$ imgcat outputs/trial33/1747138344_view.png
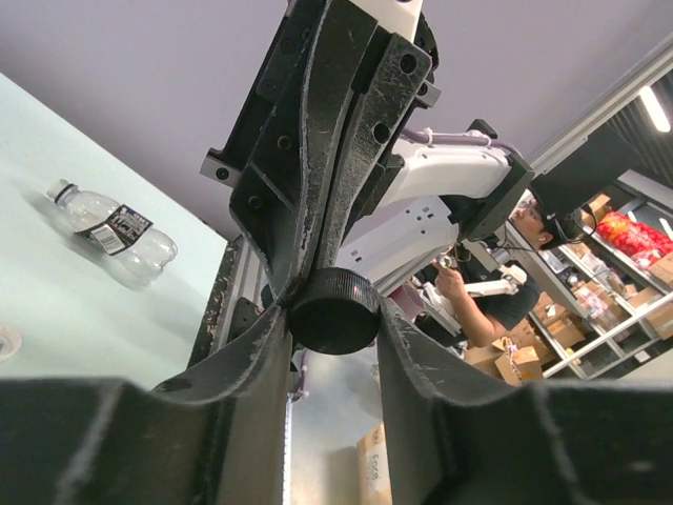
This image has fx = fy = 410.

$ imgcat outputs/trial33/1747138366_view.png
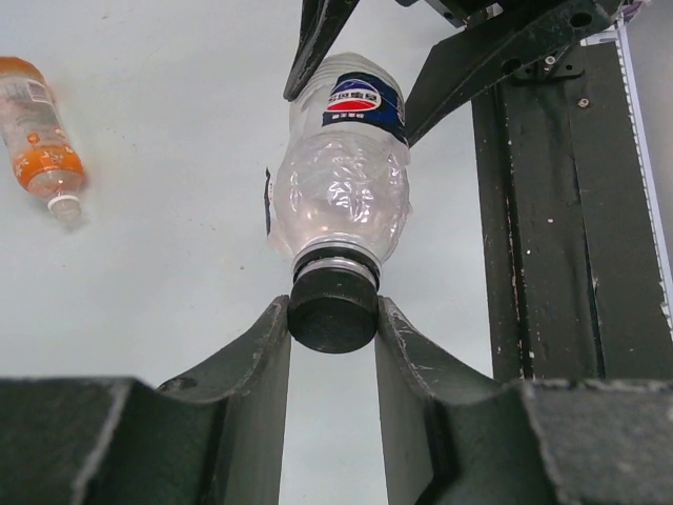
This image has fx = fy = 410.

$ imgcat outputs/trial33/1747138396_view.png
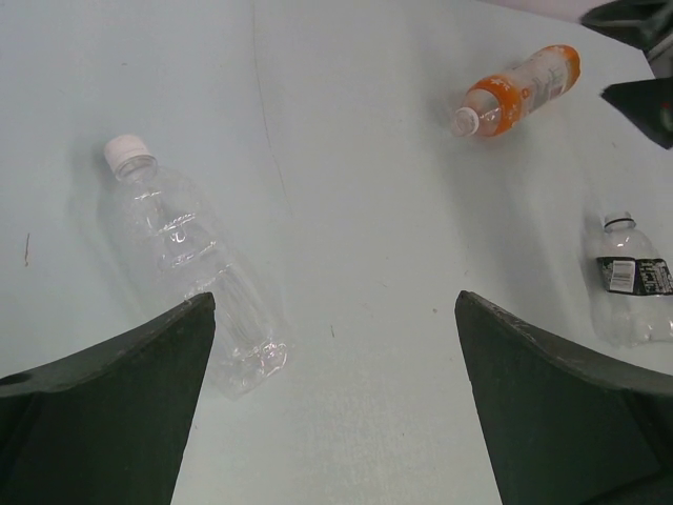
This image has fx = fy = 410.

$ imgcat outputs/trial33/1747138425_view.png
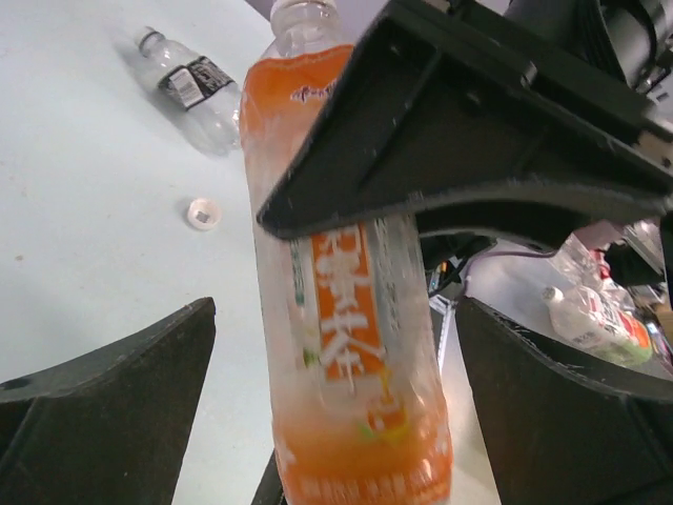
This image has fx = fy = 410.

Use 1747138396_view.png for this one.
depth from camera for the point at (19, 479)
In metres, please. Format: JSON {"result_m": 0.063}
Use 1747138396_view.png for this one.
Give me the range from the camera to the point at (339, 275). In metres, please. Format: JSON {"result_m": 0.372}
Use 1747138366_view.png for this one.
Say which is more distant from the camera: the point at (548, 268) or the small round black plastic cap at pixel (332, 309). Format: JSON {"result": "point at (548, 268)"}
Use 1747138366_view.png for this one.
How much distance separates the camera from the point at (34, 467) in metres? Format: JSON {"result_m": 0.030}
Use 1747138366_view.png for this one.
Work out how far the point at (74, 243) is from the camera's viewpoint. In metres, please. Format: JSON {"result_m": 0.475}
